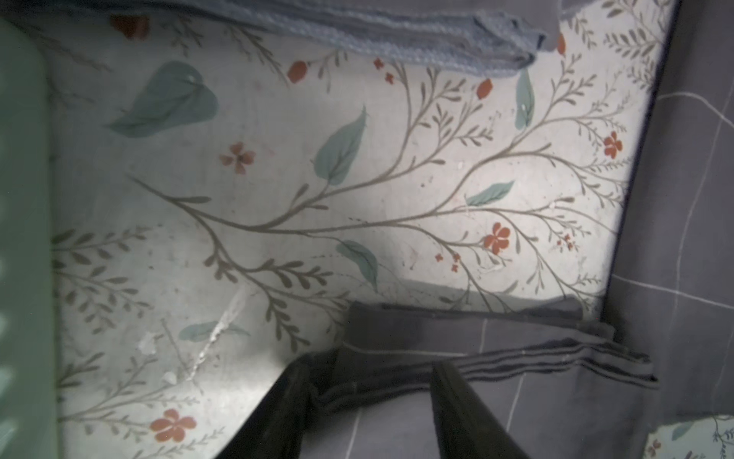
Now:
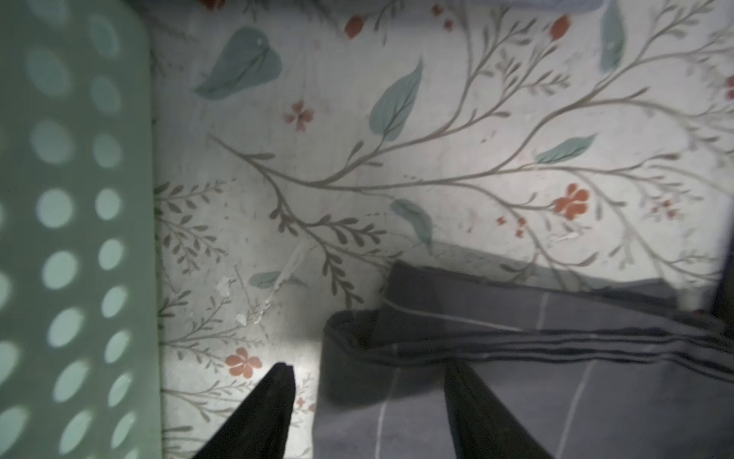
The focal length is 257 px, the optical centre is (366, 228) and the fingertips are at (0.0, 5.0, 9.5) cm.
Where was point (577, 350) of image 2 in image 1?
[511, 366]
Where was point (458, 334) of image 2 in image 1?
[412, 366]
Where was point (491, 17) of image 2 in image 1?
[427, 74]
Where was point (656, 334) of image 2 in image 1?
[569, 344]
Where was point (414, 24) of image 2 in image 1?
[357, 75]
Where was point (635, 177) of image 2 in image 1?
[543, 216]
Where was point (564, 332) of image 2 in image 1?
[500, 351]
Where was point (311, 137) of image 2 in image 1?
[252, 180]
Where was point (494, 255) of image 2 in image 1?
[434, 289]
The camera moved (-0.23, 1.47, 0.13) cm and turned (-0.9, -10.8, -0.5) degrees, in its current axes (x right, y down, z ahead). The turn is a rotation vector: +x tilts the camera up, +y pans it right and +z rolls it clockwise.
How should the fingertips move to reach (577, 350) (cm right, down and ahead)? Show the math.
Same point in image 1: (511, 366)
Lens distortion: small, but non-square pixels can throw off triangulation
Depth by eye ≈ 11.8 cm
Right of the camera ≈ 9.8 cm
Down from the camera ≈ 5.3 cm
Offset = (right, down, depth) - fingertips = (9.8, 5.3, 11.8) - (0.0, 5.0, 9.5) = (9.8, 0.3, 2.3) cm
Between the fingers? no
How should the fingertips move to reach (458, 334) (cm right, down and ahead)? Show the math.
Same point in image 1: (412, 366)
Lens distortion: small, but non-square pixels can throw off triangulation
Depth by eye ≈ 11.3 cm
Right of the camera ≈ 4.1 cm
Down from the camera ≈ 4.4 cm
Offset = (right, down, depth) - fingertips = (4.1, 4.4, 11.3) - (0.0, 5.0, 9.5) = (4.1, -0.6, 1.8) cm
Between the fingers? no
